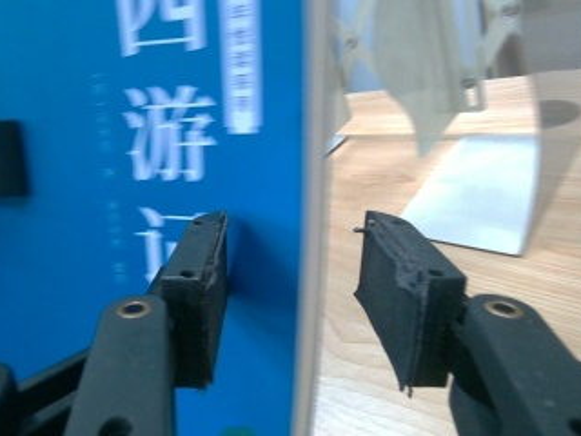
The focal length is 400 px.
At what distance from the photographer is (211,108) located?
0.118 m

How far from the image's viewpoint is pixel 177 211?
0.424 ft

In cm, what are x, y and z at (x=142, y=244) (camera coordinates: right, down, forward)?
(-5.2, 0.9, 13.6)

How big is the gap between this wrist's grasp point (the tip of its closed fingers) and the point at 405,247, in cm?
3.8

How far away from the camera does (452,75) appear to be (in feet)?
1.033

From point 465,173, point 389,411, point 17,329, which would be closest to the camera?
point 17,329

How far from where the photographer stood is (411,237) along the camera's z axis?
0.087m

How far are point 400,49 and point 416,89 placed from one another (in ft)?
0.109

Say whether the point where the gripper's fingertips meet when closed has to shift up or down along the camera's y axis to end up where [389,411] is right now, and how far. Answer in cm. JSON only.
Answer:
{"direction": "down", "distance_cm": 8.5}

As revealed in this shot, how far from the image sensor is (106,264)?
14.2cm

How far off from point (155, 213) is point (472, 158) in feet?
0.896

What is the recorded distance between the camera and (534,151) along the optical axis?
0.301 m

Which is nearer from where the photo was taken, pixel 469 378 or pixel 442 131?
pixel 469 378

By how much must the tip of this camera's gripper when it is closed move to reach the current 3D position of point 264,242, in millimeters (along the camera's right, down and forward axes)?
(-9, 1, 10)

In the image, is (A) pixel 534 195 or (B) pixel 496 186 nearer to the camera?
(A) pixel 534 195

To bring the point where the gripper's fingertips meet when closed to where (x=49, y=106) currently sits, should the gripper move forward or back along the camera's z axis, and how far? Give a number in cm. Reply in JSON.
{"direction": "forward", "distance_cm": 2.1}

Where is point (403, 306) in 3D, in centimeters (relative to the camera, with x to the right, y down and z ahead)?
(2.2, 1.7, 7.9)

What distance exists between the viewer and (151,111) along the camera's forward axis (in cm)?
12.4

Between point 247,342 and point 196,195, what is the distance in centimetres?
5.2

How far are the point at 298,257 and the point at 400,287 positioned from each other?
1.76 inches

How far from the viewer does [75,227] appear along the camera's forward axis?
142mm

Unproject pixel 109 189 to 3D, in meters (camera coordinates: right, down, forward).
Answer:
(-0.064, -0.010, 0.135)

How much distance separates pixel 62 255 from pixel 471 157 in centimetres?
30.0

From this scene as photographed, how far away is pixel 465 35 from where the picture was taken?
1.017 feet

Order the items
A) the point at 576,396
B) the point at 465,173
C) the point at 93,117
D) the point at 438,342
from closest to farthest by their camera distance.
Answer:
the point at 576,396
the point at 438,342
the point at 93,117
the point at 465,173

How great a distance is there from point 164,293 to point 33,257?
11.6 centimetres

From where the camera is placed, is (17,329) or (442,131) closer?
(17,329)
